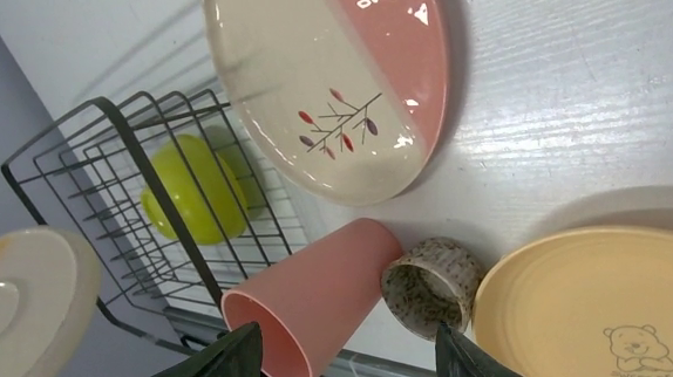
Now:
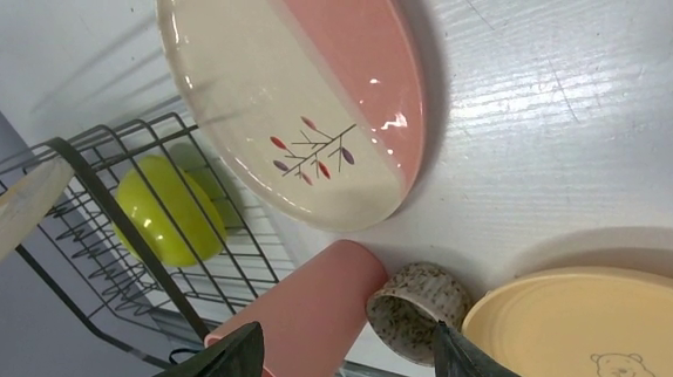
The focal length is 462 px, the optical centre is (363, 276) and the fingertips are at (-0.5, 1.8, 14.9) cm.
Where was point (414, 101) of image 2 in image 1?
[439, 67]
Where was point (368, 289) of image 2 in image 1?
[383, 264]
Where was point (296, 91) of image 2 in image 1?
[326, 63]
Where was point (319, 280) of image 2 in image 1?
[335, 258]
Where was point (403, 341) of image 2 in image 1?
[416, 318]
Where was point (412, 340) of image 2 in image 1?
[424, 317]
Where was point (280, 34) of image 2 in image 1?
[316, 6]
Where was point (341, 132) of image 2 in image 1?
[367, 103]
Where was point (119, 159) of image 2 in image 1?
[156, 128]
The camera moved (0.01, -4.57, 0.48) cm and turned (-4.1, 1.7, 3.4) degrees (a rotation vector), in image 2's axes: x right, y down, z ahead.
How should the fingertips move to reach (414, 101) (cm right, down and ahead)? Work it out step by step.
Match in image 1: (439, 67)
Lens distortion: small
Corrected for the turn = (439, 67) rotated by (4.1, -1.7, -3.4) degrees = (414, 23)
Parallax in y = 23 - 101 = -78 px
Pixels from centre = 23 - 276 = -253 px
Depth = (focal length · move down - pixels from centre · move ahead) / parallax = (462 · (-4.57) - (-253) · 0.48) / (-78) = (-2111.34 - (-121.44)) / (-78) = -1989.9 / (-78) = 25.5 cm
Right of the camera = (x - centre x) · depth / focal length = (414 - 363) · 25.5 / 462 = 2.8 cm
Down from the camera = (y - centre y) · depth / focal length = (101 - 276) · 25.5 / 462 = -9.7 cm
Offset = (right, down, depth) - fingertips = (2.8, -9.7, 25.5) - (-0.5, 1.8, 14.9) = (3.3, -11.5, 10.6) cm
Would closing now pinch that exact spot? no
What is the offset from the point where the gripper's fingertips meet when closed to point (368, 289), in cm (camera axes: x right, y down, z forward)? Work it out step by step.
Match in image 1: (383, 264)
Lens distortion: small
Corrected for the turn = (383, 264) rotated by (4.1, -1.7, -3.4) degrees = (368, 230)
Parallax in y = 230 - 289 = -59 px
Pixels from centre = 230 - 276 = -46 px
Depth = (focal length · move down - pixels from centre · move ahead) / parallax = (462 · (-4.57) - (-46) · 0.48) / (-59) = (-2111.34 - (-22.08)) / (-59) = -2089.26 / (-59) = 35.4 cm
Right of the camera = (x - centre x) · depth / focal length = (368 - 363) · 35.4 / 462 = 0.4 cm
Down from the camera = (y - centre y) · depth / focal length = (289 - 276) · 35.4 / 462 = 1.0 cm
Offset = (right, down, depth) - fingertips = (0.4, 1.0, 35.4) - (-0.5, 1.8, 14.9) = (0.9, -0.8, 20.5) cm
Would closing now pinch that exact spot? no
